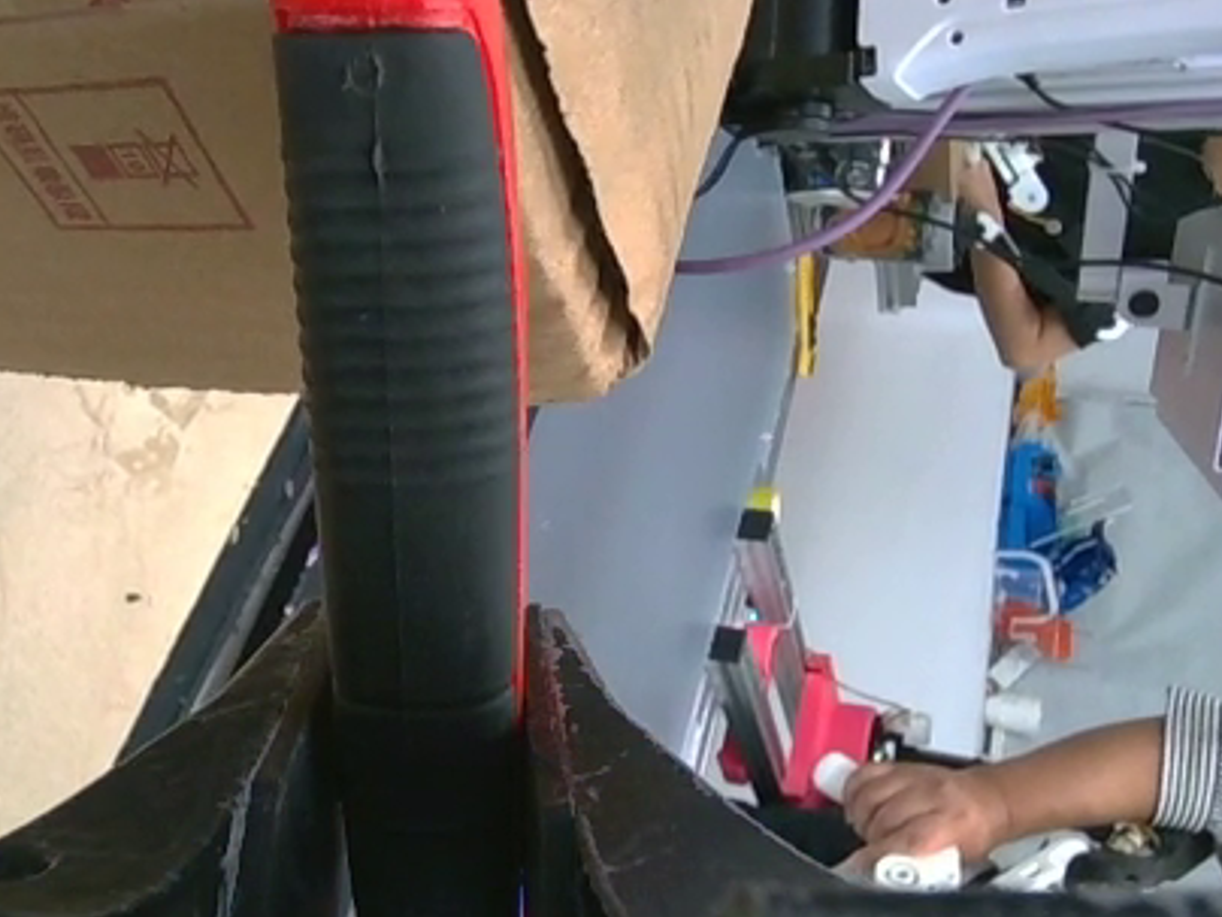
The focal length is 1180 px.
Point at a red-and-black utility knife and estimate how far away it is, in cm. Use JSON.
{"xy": [391, 49], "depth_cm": 8.0}
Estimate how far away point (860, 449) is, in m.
2.938
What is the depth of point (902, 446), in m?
2.914
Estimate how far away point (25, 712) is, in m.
0.308
